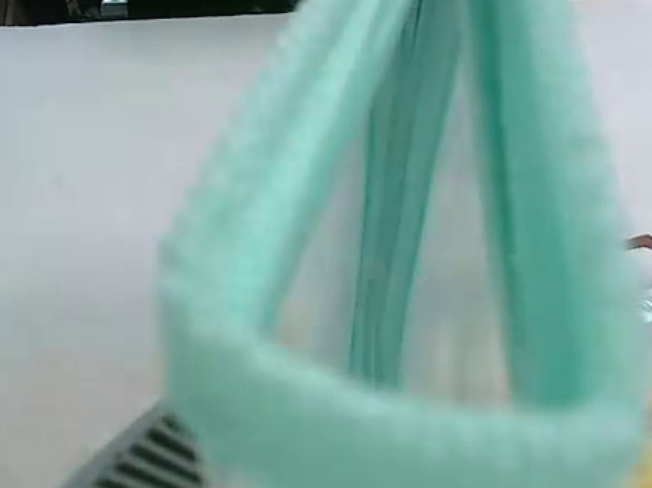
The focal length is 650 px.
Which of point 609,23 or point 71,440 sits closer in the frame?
point 71,440

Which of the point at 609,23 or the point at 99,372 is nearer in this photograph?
the point at 99,372

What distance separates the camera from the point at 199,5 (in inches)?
24.08

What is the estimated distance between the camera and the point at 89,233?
0.331m

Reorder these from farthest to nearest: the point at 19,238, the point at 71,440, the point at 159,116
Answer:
the point at 159,116 > the point at 19,238 > the point at 71,440

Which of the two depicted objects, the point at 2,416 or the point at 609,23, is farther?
the point at 609,23

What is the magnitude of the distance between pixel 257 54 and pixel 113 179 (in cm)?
14.6

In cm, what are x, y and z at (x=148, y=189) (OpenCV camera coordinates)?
(-9.6, -2.9, 35.4)

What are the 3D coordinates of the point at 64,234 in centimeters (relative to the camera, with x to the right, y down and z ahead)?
(-13.1, -0.5, 33.1)

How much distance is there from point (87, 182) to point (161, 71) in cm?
11.1

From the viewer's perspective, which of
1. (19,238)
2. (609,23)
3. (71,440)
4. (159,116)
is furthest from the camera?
(609,23)

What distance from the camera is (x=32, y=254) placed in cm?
32.1

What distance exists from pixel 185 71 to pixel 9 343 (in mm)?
216

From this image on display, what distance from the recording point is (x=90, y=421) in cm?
26.4

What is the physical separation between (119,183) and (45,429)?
141 millimetres

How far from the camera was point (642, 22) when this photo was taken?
1.606 ft

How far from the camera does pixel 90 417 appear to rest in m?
0.264

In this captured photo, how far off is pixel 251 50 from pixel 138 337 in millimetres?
240

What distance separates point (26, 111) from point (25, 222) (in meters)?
0.098

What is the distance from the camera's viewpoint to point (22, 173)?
1.182ft

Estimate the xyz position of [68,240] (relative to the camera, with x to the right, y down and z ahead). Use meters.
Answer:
(-0.128, -0.002, 0.328)

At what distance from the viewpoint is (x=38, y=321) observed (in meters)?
0.295

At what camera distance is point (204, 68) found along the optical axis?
43.3 centimetres
